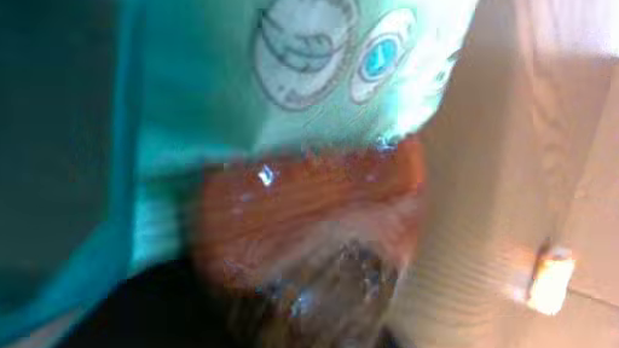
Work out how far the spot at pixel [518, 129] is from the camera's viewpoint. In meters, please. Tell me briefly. 0.267 meters, roughly.
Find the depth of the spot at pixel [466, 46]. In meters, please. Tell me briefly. Depth: 0.161 meters.
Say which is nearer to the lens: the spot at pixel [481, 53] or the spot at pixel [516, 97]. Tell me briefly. The spot at pixel [481, 53], I think.
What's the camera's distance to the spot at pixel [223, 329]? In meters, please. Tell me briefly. It's 0.068 meters away.
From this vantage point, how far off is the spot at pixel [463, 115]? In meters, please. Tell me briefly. The spot at pixel [463, 115] sits about 0.177 meters away.
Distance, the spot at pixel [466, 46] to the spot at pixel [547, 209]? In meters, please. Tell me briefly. The distance is about 0.389 meters.
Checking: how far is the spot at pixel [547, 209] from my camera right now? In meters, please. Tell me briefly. That's 0.470 meters.
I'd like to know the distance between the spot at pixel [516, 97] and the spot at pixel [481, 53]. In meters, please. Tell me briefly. About 0.085 meters, straight-line.
